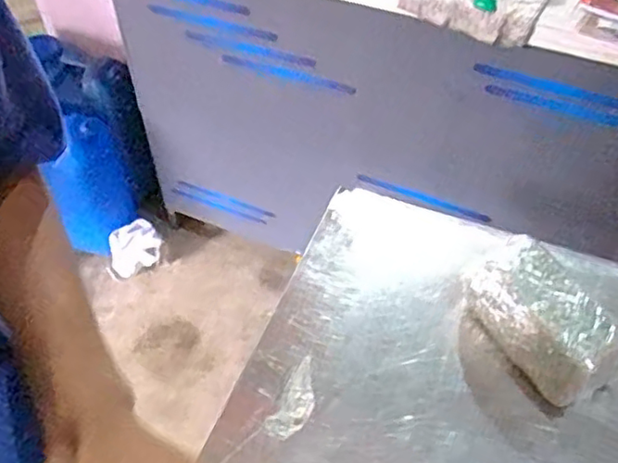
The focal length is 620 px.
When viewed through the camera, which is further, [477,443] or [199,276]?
[199,276]

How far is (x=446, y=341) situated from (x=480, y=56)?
1.690 feet

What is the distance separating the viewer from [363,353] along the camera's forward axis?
67.3 centimetres

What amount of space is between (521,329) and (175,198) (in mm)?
1215

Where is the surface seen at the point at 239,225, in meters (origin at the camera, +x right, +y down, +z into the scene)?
(-0.186, -0.016, 1.649)

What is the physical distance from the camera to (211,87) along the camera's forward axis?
1.36 m

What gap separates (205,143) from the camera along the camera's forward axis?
1509 mm

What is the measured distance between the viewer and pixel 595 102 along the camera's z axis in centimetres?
93.8

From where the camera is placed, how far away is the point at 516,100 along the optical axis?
101.2 centimetres

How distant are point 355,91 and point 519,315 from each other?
24.95 inches

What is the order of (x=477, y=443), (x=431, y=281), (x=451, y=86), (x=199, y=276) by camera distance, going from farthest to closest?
(x=199, y=276), (x=451, y=86), (x=431, y=281), (x=477, y=443)

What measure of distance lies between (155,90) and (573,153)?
94.3 cm

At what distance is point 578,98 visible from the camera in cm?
95.0

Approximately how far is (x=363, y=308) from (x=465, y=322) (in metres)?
0.12

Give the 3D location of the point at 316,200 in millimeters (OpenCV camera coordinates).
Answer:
(18, -74, 1472)

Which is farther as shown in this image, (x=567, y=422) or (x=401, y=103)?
(x=401, y=103)

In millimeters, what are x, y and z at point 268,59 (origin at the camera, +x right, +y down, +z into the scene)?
(-81, -339, 1213)

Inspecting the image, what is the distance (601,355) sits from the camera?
0.58 metres

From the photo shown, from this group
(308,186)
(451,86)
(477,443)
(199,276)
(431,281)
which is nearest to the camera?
(477,443)

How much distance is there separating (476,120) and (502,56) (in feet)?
0.47

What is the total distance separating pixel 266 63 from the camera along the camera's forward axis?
1.23m

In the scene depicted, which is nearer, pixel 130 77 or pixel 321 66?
pixel 321 66

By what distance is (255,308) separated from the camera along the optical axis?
1.64m
